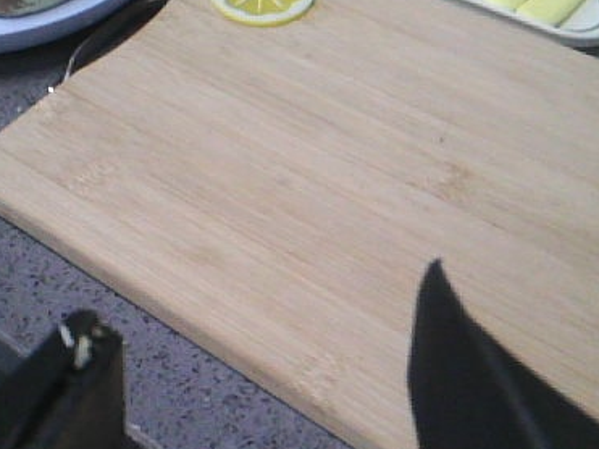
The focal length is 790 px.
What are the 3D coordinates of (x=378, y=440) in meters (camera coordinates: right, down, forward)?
(0.027, 0.073, 0.286)

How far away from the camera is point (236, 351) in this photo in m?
0.303

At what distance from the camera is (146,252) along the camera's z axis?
1.063 feet

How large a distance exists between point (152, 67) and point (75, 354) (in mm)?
312

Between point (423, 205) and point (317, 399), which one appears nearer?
point (317, 399)

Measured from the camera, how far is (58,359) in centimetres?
9.6

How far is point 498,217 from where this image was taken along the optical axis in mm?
346

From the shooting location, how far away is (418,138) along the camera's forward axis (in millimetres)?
372

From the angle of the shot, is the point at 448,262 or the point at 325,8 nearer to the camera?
the point at 448,262

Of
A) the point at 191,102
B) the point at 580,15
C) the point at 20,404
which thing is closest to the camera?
the point at 20,404

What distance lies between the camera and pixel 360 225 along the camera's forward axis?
13.36 inches

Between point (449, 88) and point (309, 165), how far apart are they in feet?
0.290

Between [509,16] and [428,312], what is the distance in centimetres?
36.0

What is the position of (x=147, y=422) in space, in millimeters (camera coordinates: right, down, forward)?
(-56, 72, 300)

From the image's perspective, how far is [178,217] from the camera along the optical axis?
1.102 ft

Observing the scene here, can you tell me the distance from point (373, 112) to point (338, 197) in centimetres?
5.6

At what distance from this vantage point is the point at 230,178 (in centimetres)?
35.0

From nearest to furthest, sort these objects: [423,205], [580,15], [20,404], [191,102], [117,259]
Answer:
[20,404] → [117,259] → [423,205] → [191,102] → [580,15]

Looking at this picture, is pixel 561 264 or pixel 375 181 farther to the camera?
pixel 375 181

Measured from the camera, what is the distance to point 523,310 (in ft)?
1.044

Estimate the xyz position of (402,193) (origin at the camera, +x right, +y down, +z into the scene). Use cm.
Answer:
(4.5, -1.4, 35.1)

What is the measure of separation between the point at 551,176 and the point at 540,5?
0.442 ft

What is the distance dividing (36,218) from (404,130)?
171 mm
